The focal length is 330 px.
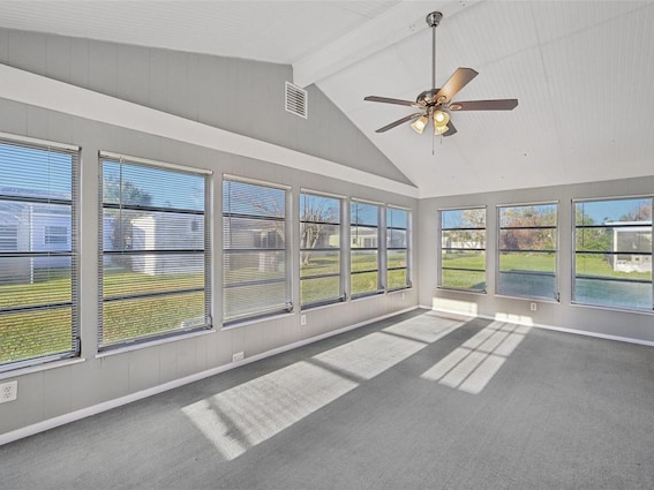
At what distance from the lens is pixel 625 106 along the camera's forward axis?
3910mm

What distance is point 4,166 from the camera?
271cm

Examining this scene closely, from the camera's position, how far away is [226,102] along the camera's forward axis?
4052mm

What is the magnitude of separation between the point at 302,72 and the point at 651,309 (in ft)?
21.0

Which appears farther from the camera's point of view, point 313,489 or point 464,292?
point 464,292

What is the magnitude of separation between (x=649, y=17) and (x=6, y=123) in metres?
5.69

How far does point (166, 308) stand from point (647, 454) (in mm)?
4419

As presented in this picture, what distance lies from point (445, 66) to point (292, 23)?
1.94m

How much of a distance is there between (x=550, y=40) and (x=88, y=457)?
18.6 ft

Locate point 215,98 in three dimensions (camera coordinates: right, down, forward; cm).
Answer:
(-133, -175, 395)

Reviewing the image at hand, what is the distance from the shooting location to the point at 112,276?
127 inches

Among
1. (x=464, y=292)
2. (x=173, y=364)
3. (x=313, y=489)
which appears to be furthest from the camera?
(x=464, y=292)

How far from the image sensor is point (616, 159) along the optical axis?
492 centimetres

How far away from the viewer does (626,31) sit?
3093mm

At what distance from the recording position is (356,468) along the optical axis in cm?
228

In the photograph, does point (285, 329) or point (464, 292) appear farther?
point (464, 292)

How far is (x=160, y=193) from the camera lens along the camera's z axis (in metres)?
3.54

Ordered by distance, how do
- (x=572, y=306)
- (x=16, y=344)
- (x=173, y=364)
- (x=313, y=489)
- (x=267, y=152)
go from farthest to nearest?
(x=572, y=306)
(x=267, y=152)
(x=173, y=364)
(x=16, y=344)
(x=313, y=489)

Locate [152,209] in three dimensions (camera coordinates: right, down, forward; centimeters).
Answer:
(-180, -37, 347)

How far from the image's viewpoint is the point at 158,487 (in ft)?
7.08

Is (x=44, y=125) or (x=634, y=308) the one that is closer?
(x=44, y=125)

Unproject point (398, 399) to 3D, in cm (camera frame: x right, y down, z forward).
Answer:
(73, 156, 326)

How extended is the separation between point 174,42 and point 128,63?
0.51 metres
